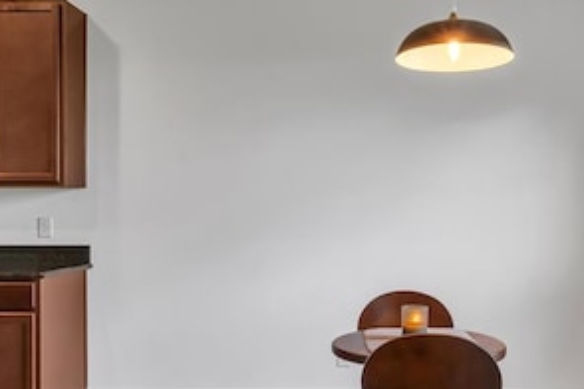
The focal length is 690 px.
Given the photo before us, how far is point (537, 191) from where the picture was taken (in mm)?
4013

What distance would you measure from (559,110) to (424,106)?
81 cm

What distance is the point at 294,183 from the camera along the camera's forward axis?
165 inches

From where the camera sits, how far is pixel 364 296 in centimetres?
412

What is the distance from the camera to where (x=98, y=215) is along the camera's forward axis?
433cm

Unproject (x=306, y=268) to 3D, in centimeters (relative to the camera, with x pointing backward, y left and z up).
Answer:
(-417, -10, -45)

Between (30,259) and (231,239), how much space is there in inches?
47.0

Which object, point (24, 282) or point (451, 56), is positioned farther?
point (24, 282)

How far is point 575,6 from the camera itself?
401 cm

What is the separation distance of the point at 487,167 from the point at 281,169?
4.07ft

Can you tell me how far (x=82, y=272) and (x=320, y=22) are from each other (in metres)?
2.08

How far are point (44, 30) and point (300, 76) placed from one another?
1.44m

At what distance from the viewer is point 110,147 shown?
14.2 feet

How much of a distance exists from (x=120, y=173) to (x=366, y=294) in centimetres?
166

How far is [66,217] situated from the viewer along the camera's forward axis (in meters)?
4.34

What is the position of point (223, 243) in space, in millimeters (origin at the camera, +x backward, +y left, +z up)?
(-4243, 403, -295)

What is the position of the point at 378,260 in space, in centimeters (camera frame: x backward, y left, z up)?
(-413, -53, -40)

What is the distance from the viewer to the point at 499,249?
4.04 metres

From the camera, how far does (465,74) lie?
4.05 meters

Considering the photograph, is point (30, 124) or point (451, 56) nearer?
point (451, 56)
